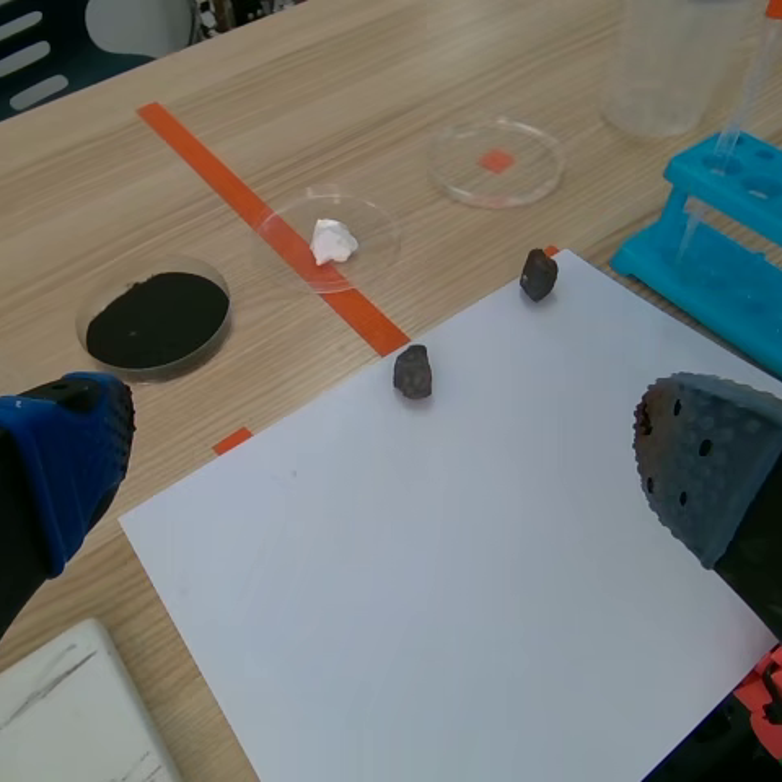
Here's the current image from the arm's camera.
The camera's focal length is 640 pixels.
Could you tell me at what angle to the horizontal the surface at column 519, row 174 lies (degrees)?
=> 0°
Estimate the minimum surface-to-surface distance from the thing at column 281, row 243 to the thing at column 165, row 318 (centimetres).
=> 2.5 cm
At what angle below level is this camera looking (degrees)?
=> 54°
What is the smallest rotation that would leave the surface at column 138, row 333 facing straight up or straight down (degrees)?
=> 3°
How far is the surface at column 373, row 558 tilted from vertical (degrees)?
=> 90°
